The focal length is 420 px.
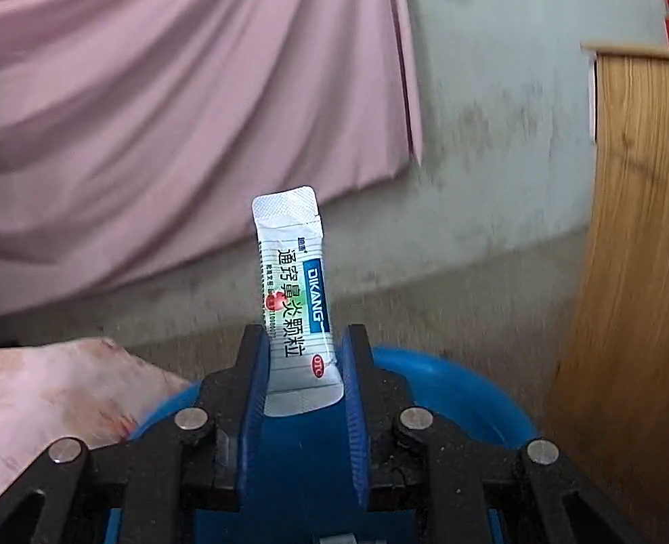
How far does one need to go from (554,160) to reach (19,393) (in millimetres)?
1709

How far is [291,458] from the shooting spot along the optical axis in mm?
358

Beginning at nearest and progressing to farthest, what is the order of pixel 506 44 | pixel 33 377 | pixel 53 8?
1. pixel 33 377
2. pixel 53 8
3. pixel 506 44

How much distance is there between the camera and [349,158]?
1077 mm

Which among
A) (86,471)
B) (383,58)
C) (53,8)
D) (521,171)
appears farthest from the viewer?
(521,171)

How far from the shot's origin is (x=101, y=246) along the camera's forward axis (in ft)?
3.07

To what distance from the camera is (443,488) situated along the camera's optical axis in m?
0.06

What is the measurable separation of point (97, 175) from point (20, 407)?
808 mm

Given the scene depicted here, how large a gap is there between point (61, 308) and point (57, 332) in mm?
88

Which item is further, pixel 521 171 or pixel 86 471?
pixel 521 171

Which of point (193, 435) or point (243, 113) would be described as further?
point (243, 113)

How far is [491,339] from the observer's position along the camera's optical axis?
1070mm

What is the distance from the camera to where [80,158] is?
0.84m

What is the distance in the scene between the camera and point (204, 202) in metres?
0.99

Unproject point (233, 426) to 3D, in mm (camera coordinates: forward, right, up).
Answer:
(79, -20, -32)

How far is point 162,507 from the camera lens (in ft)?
0.18

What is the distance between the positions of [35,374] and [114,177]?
767 mm

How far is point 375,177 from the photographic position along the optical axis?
1.11m

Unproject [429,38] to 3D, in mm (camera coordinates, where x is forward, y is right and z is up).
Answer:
(1087, 300, 692)

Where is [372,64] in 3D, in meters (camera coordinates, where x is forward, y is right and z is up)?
(0.988, 0.106, 0.539)

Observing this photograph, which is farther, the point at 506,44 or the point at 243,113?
the point at 506,44

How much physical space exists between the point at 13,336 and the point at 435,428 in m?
1.36

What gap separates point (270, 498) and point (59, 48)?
1.03 meters
